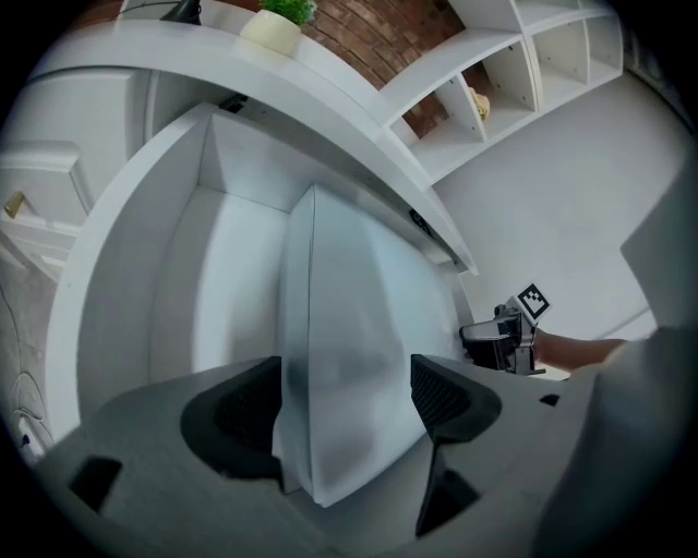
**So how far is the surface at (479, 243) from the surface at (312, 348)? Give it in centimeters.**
The distance is about 84.5 cm.

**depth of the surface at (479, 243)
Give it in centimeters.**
I'd say 63.0 cm.

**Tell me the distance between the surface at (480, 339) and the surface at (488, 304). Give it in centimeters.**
Best guess: 51.7 cm.

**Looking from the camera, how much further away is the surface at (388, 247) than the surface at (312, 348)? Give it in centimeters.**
About 5.6 cm further away.

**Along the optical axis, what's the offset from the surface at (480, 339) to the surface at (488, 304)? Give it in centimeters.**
Roughly 35.6 cm.

